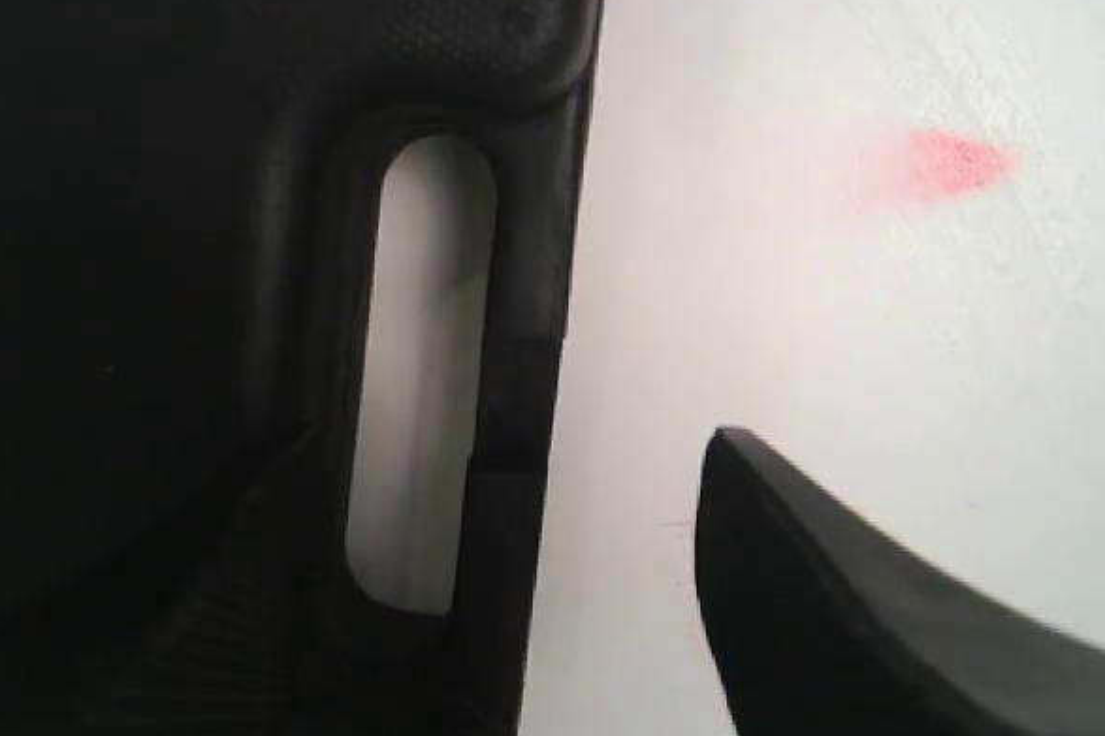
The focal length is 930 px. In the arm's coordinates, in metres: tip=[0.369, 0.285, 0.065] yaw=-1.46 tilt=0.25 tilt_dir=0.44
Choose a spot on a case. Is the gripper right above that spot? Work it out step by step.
Case: pixel (128, 151)
Where the gripper would land: (524, 453)
Offset right in the image ≈ -0.060 m
Offset up in the image ≈ 0.049 m
Image right, in the arm's axes = (cos(yaw), sin(yaw)) = (cos(-1.46), sin(-1.46)) = (0.111, -0.994)
Image up, in the arm's axes = (-sin(yaw), cos(yaw)) = (0.994, 0.111)
Move = offset right * image right + offset up * image up = -0.060 * (0.111, -0.994) + 0.049 * (0.994, 0.111) = (0.042, 0.065) m
Target = tip + move = (0.369, 0.285) + (0.042, 0.065) = (0.411, 0.350) m
Distance to move = sqrt(0.042^2 + 0.065^2) = 0.077 m
Lined up (within 0.02 m)? 0.077 >= 0.02, so no
